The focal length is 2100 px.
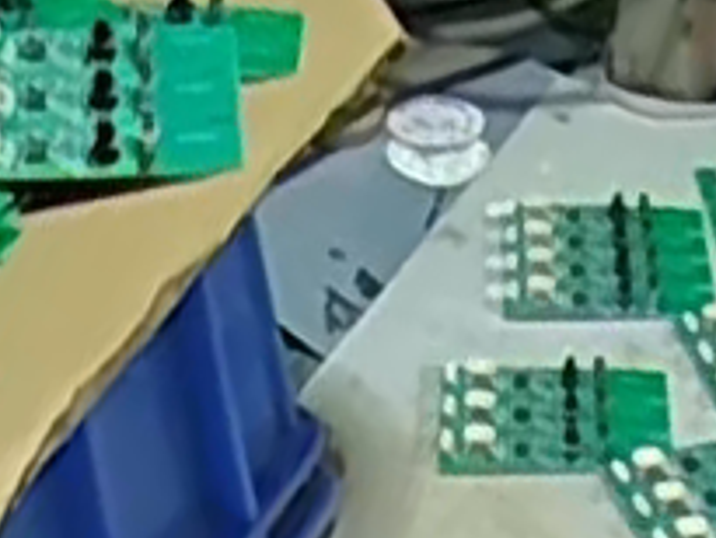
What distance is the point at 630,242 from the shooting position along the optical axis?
0.630 m

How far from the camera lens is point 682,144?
0.676 m

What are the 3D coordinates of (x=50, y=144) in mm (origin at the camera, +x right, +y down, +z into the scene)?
(-61, -25, 422)

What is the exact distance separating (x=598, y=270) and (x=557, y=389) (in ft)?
0.197

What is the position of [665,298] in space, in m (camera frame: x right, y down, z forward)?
(0.090, 0.009, 0.610)

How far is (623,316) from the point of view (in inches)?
23.55

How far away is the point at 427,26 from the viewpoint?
708 mm

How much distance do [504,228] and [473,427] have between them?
0.092 metres

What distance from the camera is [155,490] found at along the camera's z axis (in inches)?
18.77

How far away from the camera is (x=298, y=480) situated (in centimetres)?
52.8

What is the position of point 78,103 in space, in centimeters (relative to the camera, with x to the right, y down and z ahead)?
(-5.6, -3.4, 42.9)

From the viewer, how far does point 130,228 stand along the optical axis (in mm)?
410

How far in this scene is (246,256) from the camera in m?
0.503

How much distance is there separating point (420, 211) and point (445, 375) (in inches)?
3.59

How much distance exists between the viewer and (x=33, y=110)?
16.88 inches
